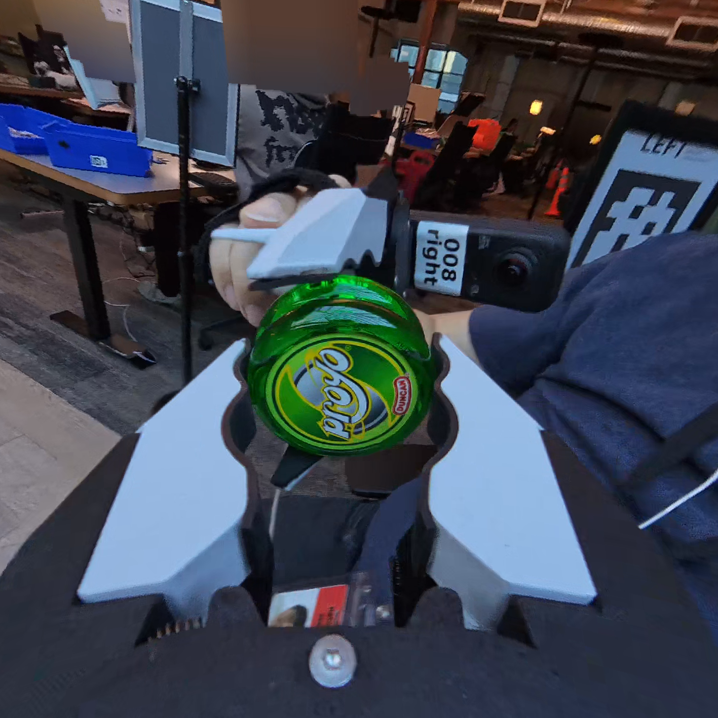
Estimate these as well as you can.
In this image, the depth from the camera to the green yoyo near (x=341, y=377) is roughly 0.119 m.
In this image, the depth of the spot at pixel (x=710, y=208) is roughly 0.600 m.
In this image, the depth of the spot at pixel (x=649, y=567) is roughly 0.064 m.
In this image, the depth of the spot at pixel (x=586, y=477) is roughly 0.080 m.
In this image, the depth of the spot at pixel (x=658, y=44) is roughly 5.200 m.
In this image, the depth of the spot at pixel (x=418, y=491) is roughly 0.401 m.
